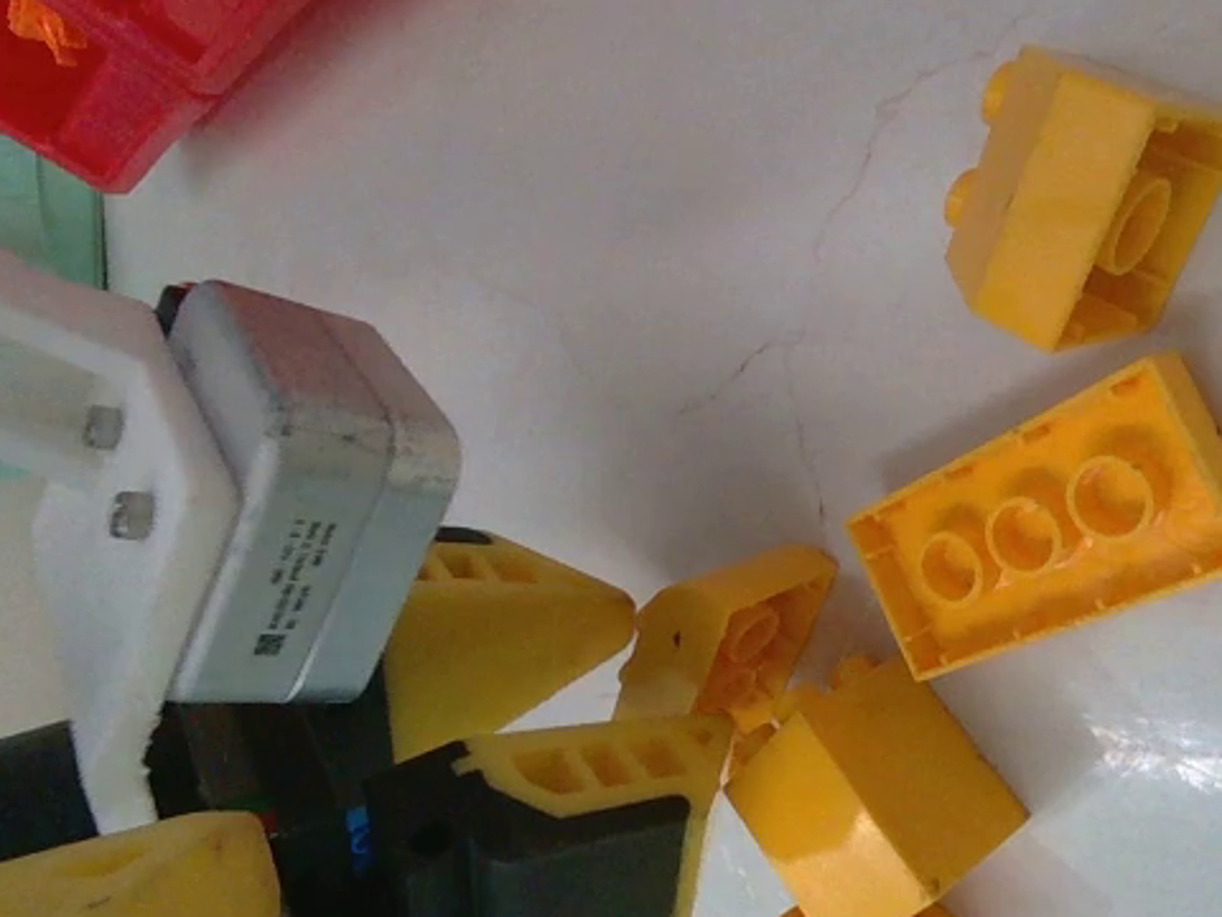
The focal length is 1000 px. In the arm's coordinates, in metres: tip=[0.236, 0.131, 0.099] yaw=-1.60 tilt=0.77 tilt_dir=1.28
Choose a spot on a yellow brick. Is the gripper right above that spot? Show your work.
Yellow brick: pixel (1078, 215)
Going straight down, the gripper lands at: (1124, 628)
Offset right in the image ≈ -0.003 m
Offset up in the image ≈ 0.059 m
Image right, in the arm's axes = (cos(yaw), sin(yaw)) = (cos(-1.60), sin(-1.60)) = (-0.029, -1.000)
Image up, in the arm's axes = (-sin(yaw), cos(yaw)) = (1.000, -0.029)
Move = offset right * image right + offset up * image up = -0.003 * (-0.029, -1.000) + 0.059 * (1.000, -0.029) = (0.059, 0.001) m
Goal = tip + move = (0.236, 0.131) + (0.059, 0.001) = (0.295, 0.132) m
Distance to move = sqrt(0.059^2 + 0.001^2) = 0.059 m
Lined up (within 0.02 m)? 0.059 >= 0.02, so no
